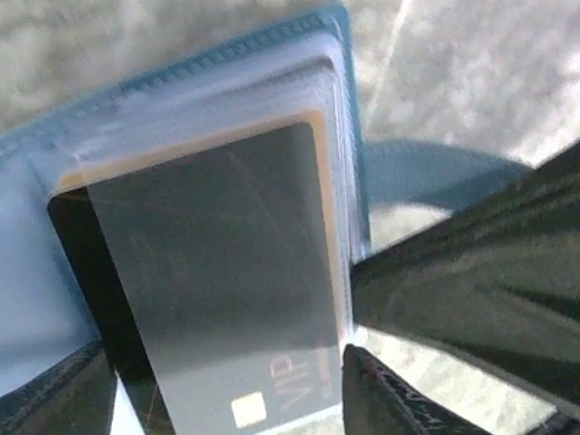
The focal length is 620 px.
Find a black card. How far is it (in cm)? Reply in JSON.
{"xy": [198, 229], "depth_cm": 12.8}
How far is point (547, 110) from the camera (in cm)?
22.2
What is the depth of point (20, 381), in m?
0.14
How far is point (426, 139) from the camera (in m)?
0.19
